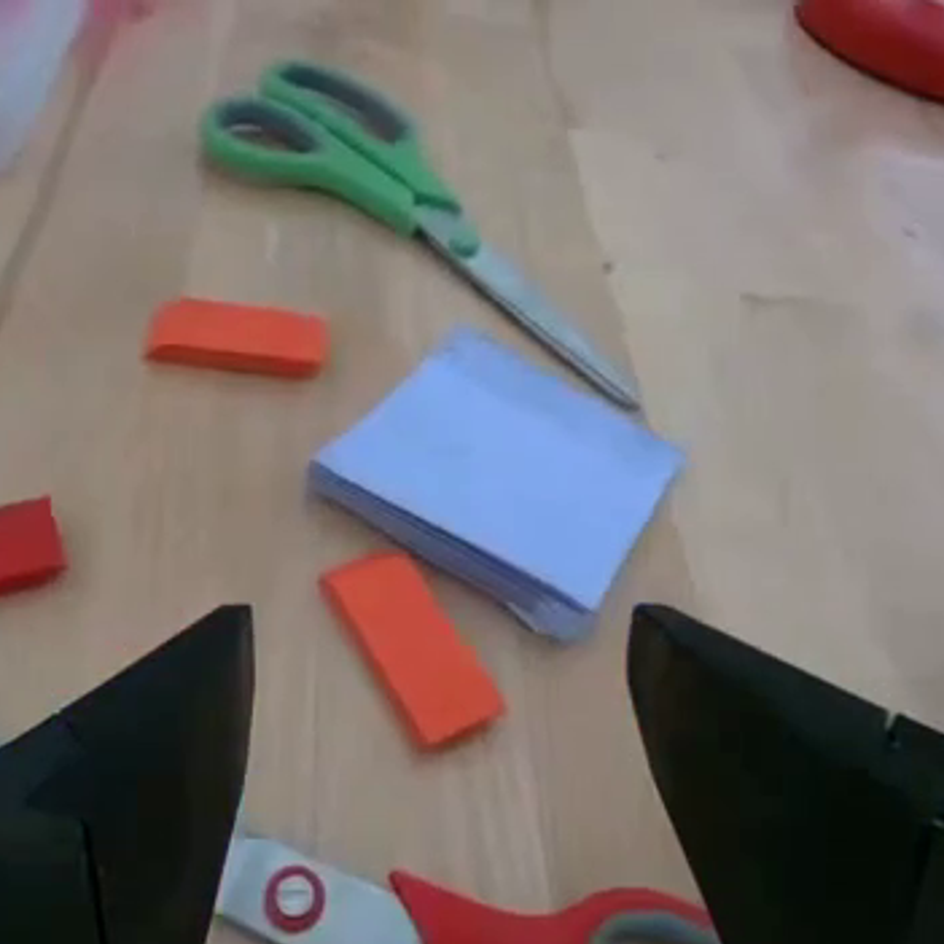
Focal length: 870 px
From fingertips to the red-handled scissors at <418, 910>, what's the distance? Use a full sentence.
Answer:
The red-handled scissors at <418, 910> sits 0.075 meters from the gripper's fingertips.
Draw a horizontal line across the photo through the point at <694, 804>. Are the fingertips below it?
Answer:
No.
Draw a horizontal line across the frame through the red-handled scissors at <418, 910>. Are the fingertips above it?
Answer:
Yes.
